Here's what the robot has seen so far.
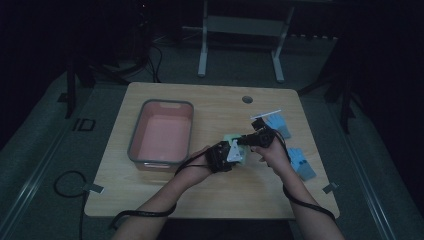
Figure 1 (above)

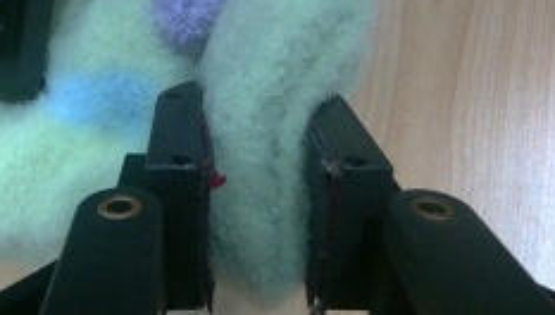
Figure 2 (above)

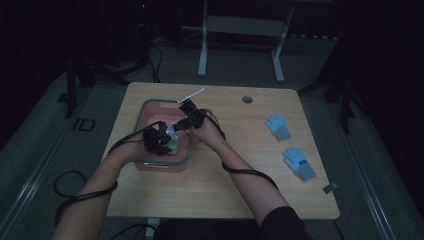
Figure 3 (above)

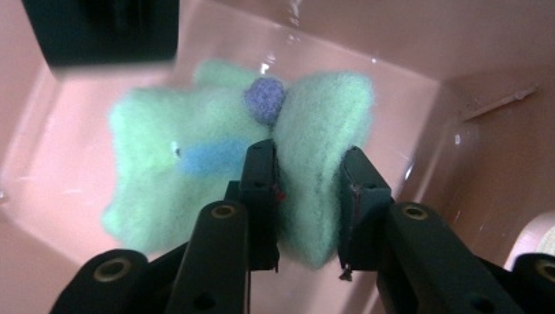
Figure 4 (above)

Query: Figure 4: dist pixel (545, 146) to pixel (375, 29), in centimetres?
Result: I get 7.5 centimetres.
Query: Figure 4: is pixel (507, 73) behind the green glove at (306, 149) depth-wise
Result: yes
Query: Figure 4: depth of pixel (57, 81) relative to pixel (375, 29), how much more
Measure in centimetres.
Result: Just about 5.8 centimetres.
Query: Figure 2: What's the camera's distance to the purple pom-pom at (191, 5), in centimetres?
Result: Roughly 9.2 centimetres from the viewpoint.
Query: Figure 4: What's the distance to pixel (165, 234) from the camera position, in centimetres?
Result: About 9.5 centimetres from the camera.
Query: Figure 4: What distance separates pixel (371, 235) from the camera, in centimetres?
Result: 7.6 centimetres, roughly.
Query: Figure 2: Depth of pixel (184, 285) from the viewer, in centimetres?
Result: That's 7.7 centimetres.
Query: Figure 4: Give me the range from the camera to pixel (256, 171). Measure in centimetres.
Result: Roughly 8.0 centimetres.
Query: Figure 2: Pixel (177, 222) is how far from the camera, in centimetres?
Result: Maybe 7.4 centimetres.
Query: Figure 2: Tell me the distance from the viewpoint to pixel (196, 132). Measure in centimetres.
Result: Its depth is about 7.9 centimetres.
